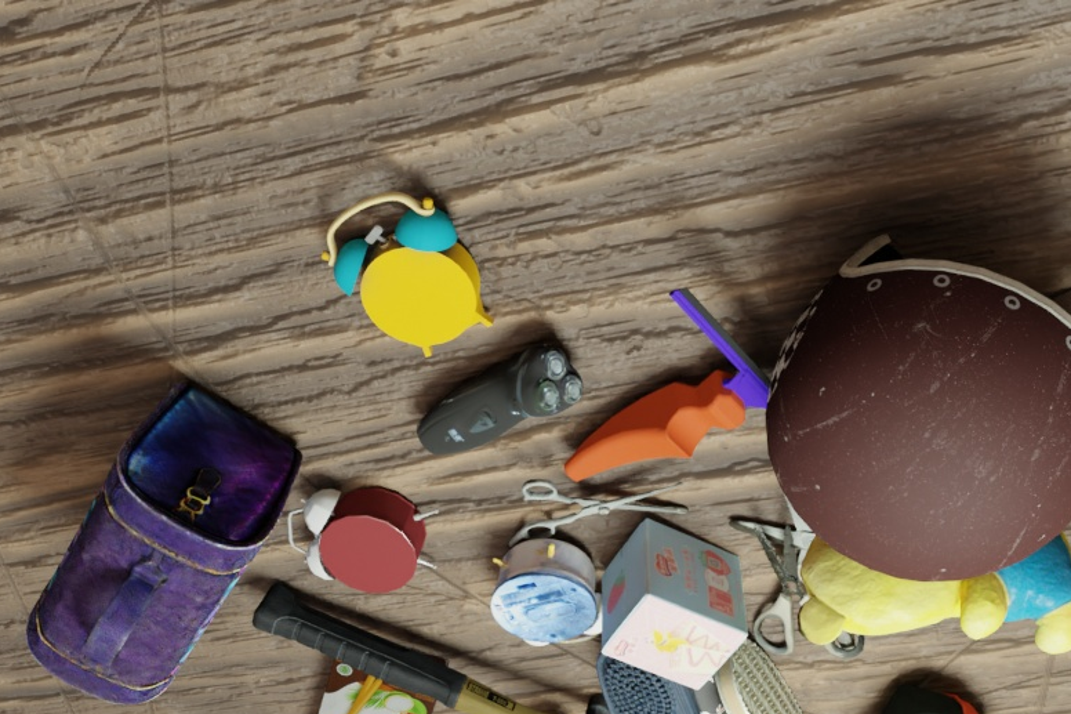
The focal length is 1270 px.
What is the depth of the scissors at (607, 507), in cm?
103.6
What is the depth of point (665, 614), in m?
0.997
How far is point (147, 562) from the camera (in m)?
0.925
